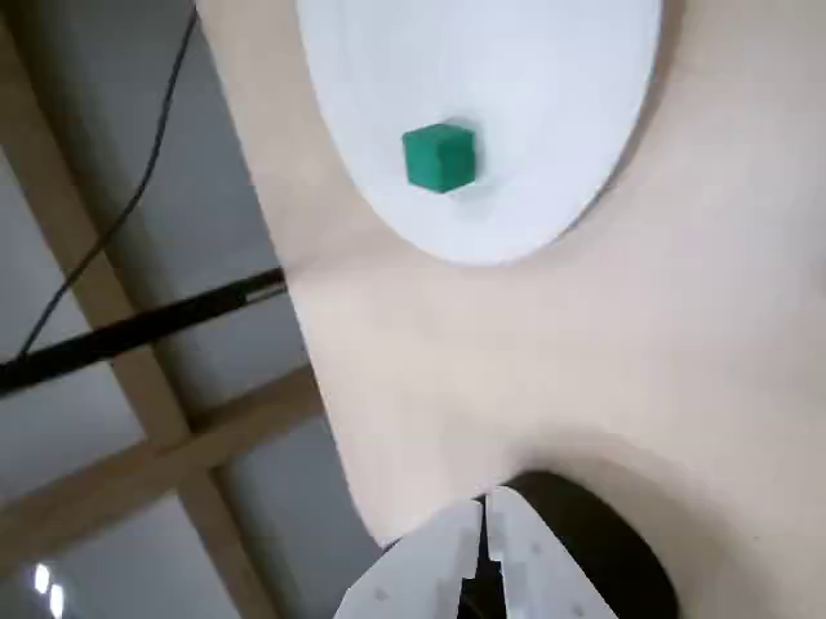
Question: Tell me if the cube would slide into a 2in opening without touching the sides. Write 1 for yes and 0 for no.
Answer: 1

Question: How far into the scene is the cube, counting from the camera?
Answer: 5.9in.

